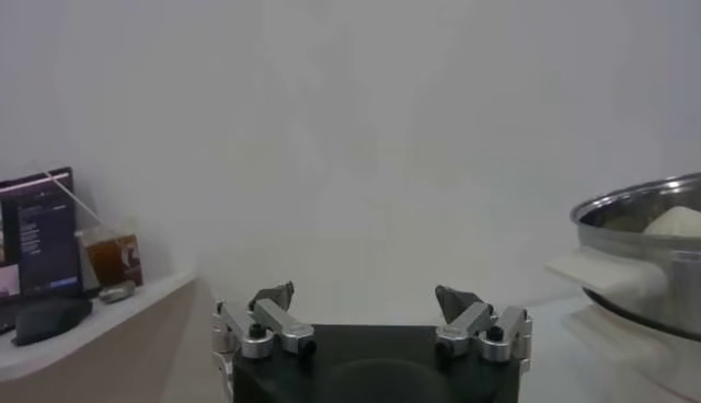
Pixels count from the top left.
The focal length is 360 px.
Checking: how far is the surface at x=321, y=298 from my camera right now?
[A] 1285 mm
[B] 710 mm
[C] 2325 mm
B
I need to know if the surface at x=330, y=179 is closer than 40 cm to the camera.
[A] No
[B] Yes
A
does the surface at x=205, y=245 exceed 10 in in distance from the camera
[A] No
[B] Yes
B
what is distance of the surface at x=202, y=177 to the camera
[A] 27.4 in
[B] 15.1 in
A
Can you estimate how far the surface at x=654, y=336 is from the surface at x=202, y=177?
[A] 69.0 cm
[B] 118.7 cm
A
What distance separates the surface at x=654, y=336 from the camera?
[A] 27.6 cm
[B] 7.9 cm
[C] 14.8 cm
A
